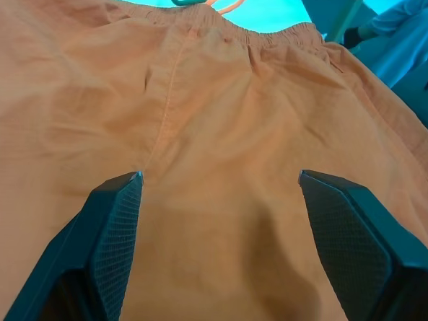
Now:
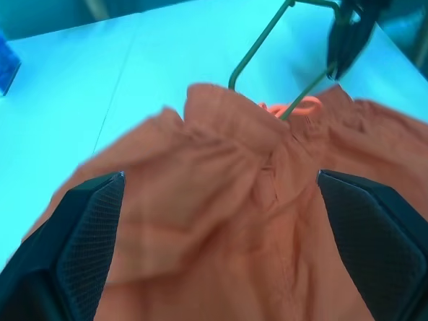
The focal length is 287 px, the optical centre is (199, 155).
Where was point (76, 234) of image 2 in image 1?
on the gripper
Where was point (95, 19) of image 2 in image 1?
out of view
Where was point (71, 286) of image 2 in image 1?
on the gripper
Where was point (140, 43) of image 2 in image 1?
out of view
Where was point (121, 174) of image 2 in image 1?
on the gripper
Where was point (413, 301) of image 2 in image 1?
on the gripper
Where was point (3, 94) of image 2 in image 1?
out of view
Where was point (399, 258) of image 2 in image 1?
on the gripper
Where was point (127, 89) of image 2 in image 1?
out of view
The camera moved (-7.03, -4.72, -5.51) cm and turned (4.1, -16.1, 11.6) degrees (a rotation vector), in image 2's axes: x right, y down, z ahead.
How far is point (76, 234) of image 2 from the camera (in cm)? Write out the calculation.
Same point in image 1: it moves with the camera, so can't triangulate
Depth by eye ≈ 6.5 cm
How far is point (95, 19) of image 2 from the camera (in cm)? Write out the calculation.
Same point in image 1: out of view, so can't triangulate
Depth by eye ≈ 69.7 cm
